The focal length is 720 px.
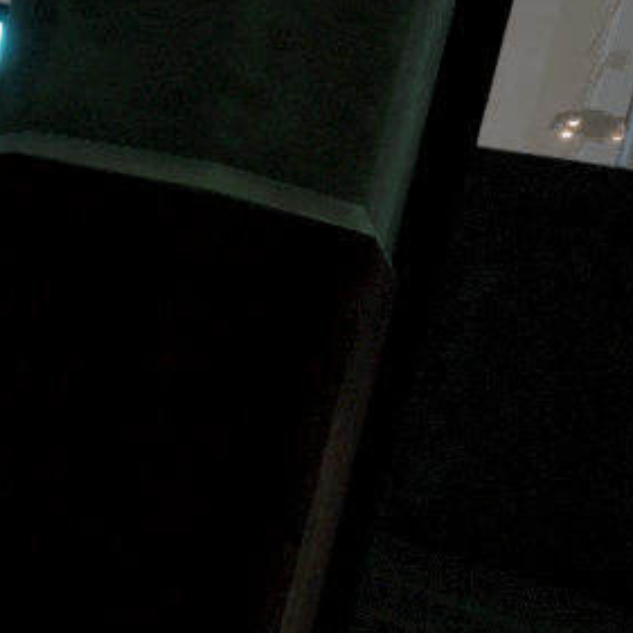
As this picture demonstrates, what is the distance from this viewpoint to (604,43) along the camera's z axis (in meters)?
68.7

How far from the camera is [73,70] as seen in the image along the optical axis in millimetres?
1162

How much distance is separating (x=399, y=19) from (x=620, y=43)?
69.7 m

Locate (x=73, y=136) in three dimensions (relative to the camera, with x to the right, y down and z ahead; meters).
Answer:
(-0.41, -0.30, 1.16)

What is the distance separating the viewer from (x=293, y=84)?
116 cm

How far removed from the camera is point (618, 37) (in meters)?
63.3

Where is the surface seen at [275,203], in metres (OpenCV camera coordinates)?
(-0.07, -0.18, 1.14)

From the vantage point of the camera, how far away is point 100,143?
1147 mm

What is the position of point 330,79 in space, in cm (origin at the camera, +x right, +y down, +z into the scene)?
(1, -38, 119)

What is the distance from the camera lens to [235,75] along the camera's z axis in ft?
3.67

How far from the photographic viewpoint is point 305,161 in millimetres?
1181

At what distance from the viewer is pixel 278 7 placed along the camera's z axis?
1.14 meters

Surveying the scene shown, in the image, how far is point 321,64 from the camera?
3.86 feet
